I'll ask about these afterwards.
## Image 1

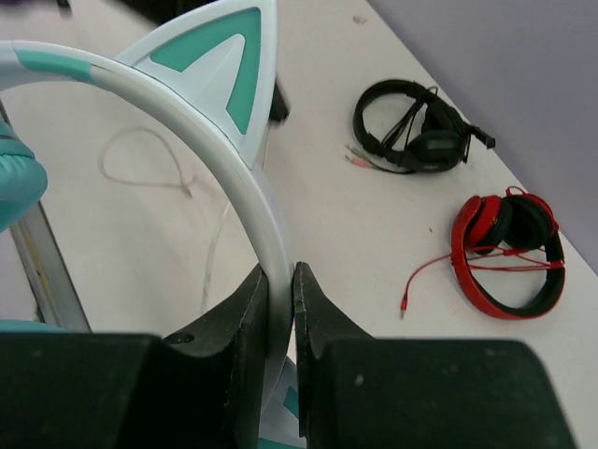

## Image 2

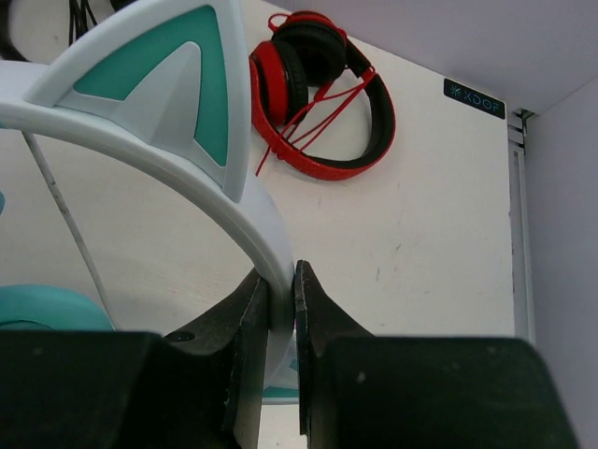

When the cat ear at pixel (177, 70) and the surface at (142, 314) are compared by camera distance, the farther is the surface at (142, 314).
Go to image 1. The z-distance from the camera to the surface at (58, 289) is 444 mm.
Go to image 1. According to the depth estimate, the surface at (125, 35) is 623 mm from the camera.
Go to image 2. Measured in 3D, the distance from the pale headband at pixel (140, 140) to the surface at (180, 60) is 21 mm.
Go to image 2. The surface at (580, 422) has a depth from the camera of 404 mm.
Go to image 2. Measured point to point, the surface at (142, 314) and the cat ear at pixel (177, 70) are 294 mm apart.
